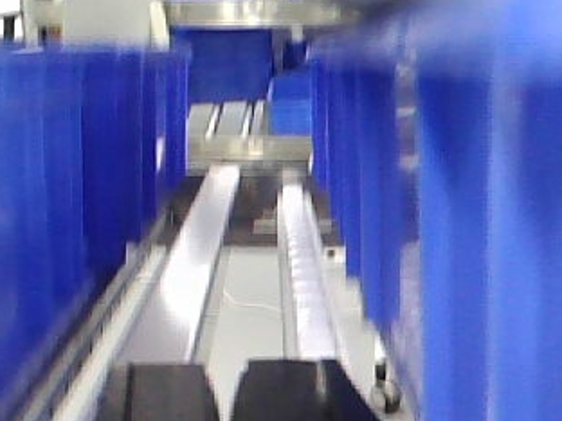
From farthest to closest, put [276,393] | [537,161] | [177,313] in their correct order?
[177,313] → [537,161] → [276,393]

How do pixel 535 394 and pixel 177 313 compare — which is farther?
pixel 177 313

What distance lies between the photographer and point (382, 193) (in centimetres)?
45.1

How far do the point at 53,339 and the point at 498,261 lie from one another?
0.369m

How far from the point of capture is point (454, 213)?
0.289 metres

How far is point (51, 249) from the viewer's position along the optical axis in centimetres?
51.9

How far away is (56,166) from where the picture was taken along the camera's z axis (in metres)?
0.528

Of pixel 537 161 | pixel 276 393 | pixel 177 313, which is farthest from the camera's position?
pixel 177 313

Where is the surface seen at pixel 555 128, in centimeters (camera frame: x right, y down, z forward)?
(5.5, -1.7, 18.1)

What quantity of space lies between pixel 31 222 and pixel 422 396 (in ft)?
0.816

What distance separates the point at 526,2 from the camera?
7.72 inches

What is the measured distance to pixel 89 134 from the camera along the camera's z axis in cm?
61.3

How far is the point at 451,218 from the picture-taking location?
11.44 inches

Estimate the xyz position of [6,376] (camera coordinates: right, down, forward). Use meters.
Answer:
(-0.135, 0.082, 0.434)

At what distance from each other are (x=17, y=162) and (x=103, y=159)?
0.645ft

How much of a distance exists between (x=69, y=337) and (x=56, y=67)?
16.5 cm

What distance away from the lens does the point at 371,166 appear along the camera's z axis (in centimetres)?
46.5

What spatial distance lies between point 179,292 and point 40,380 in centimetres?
14.2

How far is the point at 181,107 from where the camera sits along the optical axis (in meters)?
0.911

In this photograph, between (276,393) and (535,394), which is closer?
(276,393)

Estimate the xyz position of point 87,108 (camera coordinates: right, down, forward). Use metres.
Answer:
(-0.132, -0.070, 0.599)

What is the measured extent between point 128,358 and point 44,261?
7.6 centimetres
